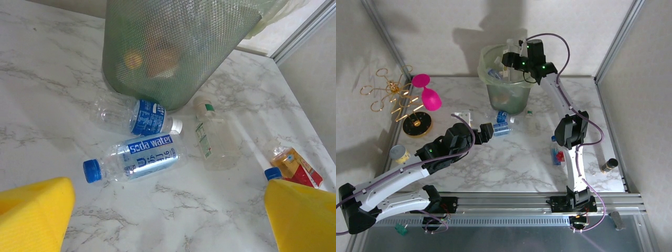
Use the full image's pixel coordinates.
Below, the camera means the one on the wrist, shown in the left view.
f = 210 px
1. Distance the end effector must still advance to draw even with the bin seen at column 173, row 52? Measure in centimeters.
24.3 cm.
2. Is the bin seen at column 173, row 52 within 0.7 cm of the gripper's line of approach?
No.
